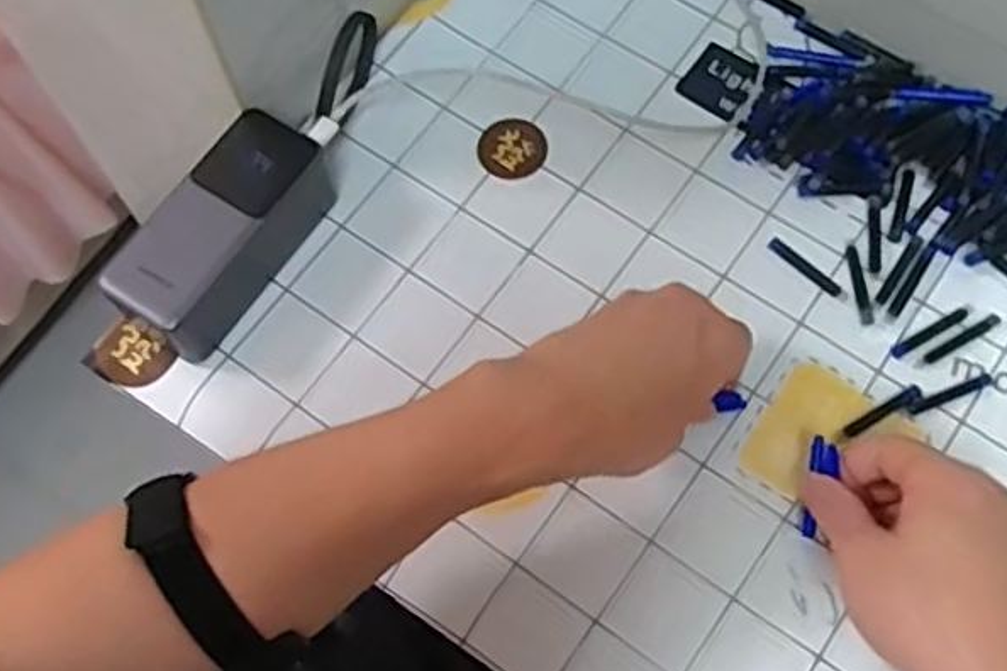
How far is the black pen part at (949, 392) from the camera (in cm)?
51.3
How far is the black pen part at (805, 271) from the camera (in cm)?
53.7
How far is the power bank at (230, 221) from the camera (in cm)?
52.6
